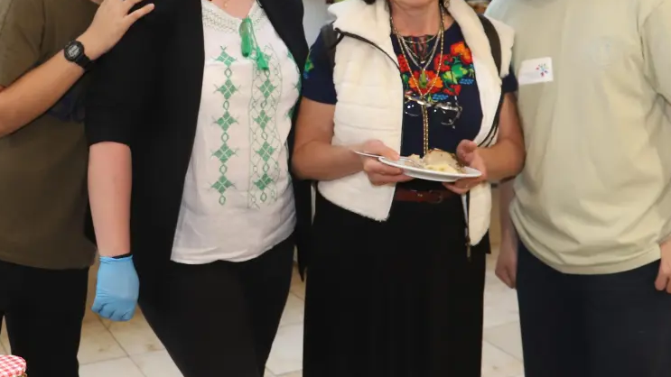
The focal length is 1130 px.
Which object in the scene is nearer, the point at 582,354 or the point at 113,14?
the point at 113,14

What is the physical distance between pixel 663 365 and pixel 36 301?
4.17 ft

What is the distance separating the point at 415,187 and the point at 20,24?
83 cm

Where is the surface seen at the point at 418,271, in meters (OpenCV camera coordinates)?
(0.17, 0.17, 2.34)

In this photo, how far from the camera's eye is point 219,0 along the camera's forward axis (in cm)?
217

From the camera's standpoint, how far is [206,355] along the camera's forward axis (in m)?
2.22

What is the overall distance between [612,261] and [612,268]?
0.6 inches

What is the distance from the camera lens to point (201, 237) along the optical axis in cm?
220

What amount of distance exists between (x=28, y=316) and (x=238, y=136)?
1.90 ft

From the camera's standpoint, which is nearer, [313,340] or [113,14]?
[113,14]

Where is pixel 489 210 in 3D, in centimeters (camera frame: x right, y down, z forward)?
(31, 5, 234)

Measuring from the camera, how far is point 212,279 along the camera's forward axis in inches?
87.2

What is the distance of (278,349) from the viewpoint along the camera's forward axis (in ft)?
14.0

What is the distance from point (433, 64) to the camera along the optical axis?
2.29 m

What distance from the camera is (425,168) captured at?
213 centimetres

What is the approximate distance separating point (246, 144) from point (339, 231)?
298mm

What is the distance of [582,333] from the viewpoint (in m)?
2.38

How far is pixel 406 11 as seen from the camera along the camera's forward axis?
228 centimetres

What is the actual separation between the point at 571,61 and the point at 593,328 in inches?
21.4

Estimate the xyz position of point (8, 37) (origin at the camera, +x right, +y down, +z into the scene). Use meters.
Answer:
(-0.60, -0.28, 2.06)
